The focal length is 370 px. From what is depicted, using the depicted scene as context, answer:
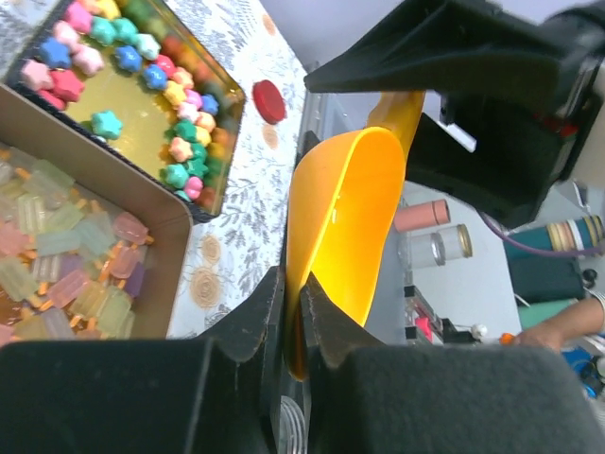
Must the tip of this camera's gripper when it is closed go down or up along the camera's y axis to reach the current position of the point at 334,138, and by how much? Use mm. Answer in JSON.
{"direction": "up", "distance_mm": 58}

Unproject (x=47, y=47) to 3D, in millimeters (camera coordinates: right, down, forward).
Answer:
(-176, -130, 260)

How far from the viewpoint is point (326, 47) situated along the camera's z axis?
0.710 meters

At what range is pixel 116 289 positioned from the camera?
27.3 cm

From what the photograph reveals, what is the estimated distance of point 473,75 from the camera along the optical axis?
0.156 m

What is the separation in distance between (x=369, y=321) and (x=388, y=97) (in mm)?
571

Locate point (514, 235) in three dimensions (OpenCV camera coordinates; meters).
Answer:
(1.465, 0.037, 2.452)

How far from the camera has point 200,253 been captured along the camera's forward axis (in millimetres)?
371

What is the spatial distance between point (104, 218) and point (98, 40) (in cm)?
15.8

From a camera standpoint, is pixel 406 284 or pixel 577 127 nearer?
pixel 577 127

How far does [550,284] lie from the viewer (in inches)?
84.98

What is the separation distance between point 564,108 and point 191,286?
309mm

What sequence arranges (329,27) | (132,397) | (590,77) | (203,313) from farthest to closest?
1. (329,27)
2. (203,313)
3. (590,77)
4. (132,397)

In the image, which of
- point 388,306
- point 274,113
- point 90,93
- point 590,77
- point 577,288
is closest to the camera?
point 590,77

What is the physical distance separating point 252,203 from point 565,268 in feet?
7.878

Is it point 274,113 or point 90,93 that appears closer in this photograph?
point 90,93

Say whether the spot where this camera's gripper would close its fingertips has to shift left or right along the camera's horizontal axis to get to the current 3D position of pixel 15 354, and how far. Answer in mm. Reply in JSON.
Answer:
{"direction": "left", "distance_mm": 24}

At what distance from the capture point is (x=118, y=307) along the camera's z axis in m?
0.270

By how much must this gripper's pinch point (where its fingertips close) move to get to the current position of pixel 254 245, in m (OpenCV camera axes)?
(-0.047, 0.000, 0.300)

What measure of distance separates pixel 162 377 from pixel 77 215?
0.271 metres

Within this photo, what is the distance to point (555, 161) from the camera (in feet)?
0.544

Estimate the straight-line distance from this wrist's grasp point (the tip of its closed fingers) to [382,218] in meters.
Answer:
0.069

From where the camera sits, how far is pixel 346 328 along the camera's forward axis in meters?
0.085

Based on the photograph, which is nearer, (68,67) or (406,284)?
(68,67)

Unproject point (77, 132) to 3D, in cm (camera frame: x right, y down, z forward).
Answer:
(-13.4, -6.0, 22.6)

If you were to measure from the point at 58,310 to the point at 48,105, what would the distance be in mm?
129

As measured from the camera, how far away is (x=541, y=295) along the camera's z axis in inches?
85.04
